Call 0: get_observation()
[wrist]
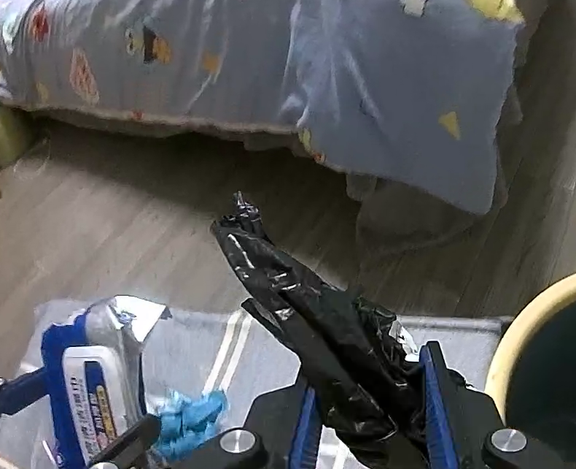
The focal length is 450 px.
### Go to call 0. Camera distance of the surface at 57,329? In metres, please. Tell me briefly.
About 0.246 m.

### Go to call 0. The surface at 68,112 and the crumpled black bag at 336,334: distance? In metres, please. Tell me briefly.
~1.398 m

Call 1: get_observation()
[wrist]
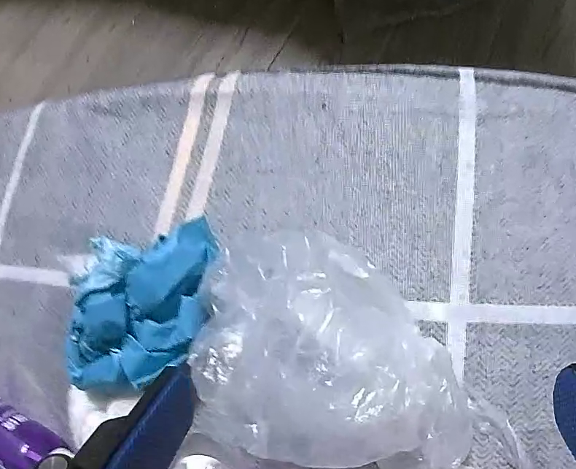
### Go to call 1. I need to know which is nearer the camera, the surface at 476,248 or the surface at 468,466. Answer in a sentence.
It looks like the surface at 468,466 is nearer.

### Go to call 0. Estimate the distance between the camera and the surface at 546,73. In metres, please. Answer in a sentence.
It's 0.961 m away.

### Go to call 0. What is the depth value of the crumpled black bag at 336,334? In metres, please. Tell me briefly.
Roughly 0.114 m from the viewpoint.

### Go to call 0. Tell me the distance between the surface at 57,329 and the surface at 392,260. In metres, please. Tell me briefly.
Around 0.544 m, point to point.

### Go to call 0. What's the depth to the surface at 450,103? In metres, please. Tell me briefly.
Close to 0.443 m.

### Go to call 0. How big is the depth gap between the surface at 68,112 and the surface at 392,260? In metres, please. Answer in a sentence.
That's about 0.556 m.

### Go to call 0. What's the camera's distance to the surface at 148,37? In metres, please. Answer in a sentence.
I'd estimate 0.741 m.

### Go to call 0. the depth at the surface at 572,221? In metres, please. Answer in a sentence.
The surface at 572,221 sits about 0.639 m away.

